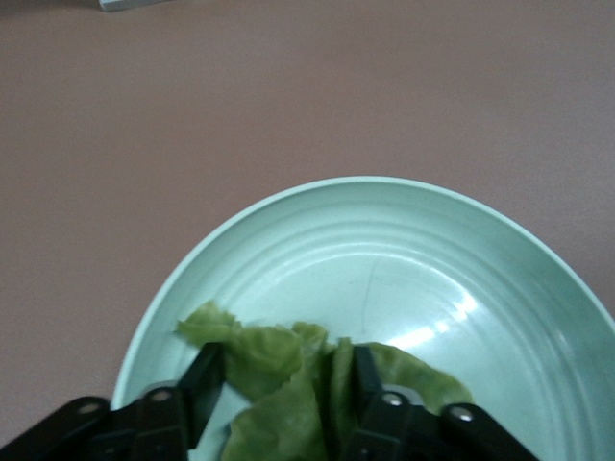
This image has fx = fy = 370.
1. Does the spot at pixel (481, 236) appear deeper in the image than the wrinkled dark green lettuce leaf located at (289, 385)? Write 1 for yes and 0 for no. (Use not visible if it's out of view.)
1
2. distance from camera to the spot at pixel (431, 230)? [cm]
approx. 18.1 centimetres
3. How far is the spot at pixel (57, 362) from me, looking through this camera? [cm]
approx. 15.2 centimetres
